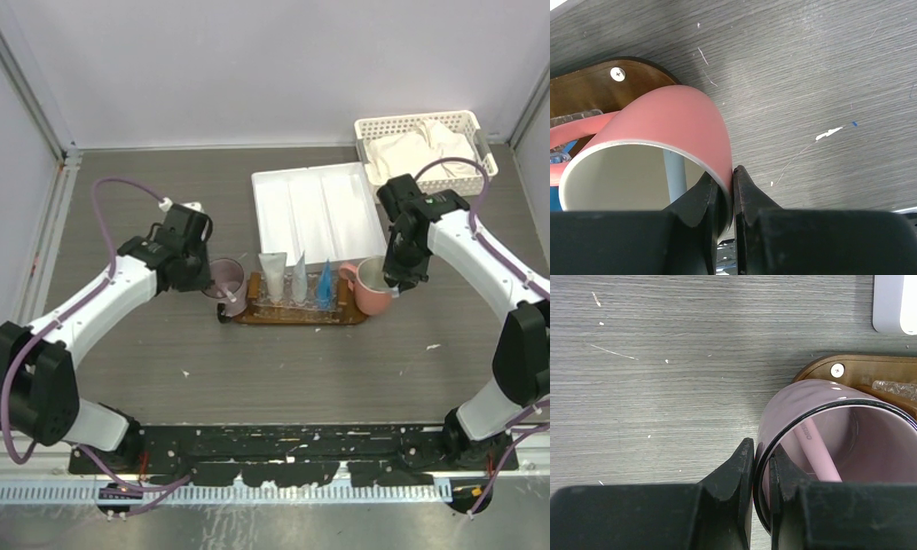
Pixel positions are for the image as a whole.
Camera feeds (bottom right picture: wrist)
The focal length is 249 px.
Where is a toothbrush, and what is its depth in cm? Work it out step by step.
Position in the image: (818, 453)
Opposite edges: (807, 458), (826, 449)
Size in pixels = √((826 - 807)² + (458 - 449)²) = 21 px
True size ≈ 1.3 cm
Depth = focal length × true size / size in pixels = 249 × 1.3 / 21 = 15.4 cm
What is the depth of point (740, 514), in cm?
8.0
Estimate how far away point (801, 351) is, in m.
0.226
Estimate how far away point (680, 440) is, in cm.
23.6
